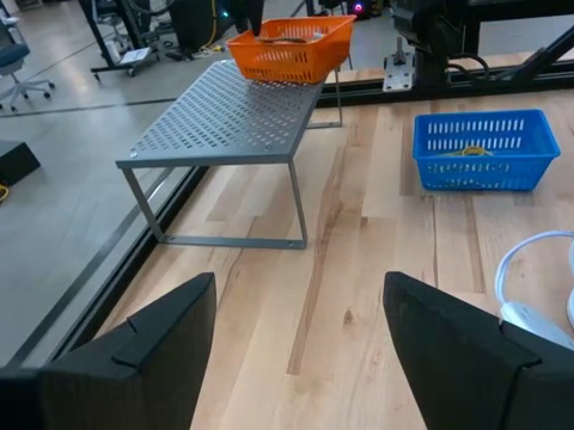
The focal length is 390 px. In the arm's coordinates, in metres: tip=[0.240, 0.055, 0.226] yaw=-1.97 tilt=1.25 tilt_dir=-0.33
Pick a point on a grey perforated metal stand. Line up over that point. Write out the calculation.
Grey perforated metal stand: at (233, 123)
Going straight down, the gripper lands: below the image
Gap right in the image ≈ -0.076 m
Gap up in the image ≈ 0.363 m
Image right, in the arm's axes = (cos(yaw), sin(yaw)) = (cos(-1.97), sin(-1.97)) = (-0.389, -0.921)
Image up, in the arm's axes = (-sin(yaw), cos(yaw)) = (0.921, -0.389)
Move = gap right * image right + gap up * image up = -0.076 * (-0.389, -0.921) + 0.363 * (0.921, -0.389) = (0.364, -0.071) m
New position = tip + move = (0.240, 0.055) + (0.364, -0.071) = (0.604, -0.016) m
Length of the move = sqrt(0.364^2 + (-0.071)^2) = 0.371 m
Already lined up (within 0.02 m)? 0.371 >= 0.02, so no
